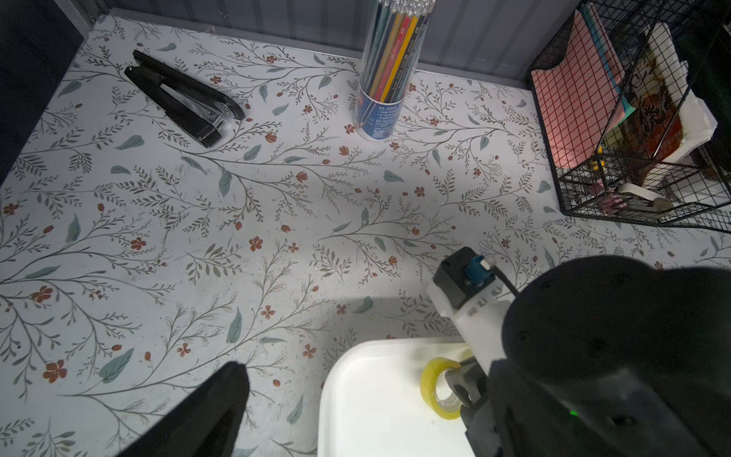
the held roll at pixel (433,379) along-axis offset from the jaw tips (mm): 94
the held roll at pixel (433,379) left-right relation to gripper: right
